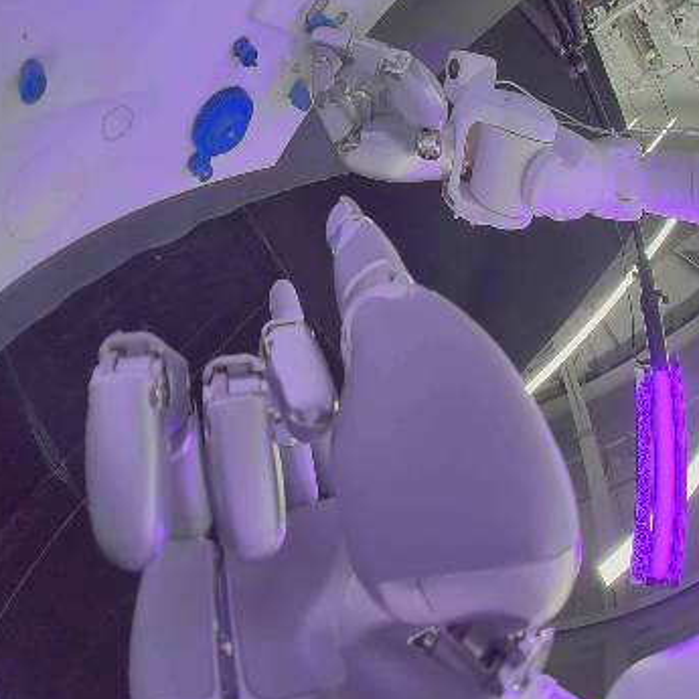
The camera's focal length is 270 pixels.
<question>Would you say the surface at (594, 272) or the surface at (264, 110) is farther from the camera?</question>
<answer>The surface at (594, 272).</answer>
<question>Figure out whether the surface at (584, 274) or the surface at (497, 49) is nearer the camera.</question>
<answer>The surface at (497, 49).</answer>
<question>Do you think the surface at (150, 112) or the surface at (179, 154) is closer to the camera?</question>
<answer>The surface at (150, 112).</answer>
<question>Depth reading at the surface at (539, 317)? Roughly is fine.</question>
<answer>Roughly 1062 millimeters.</answer>
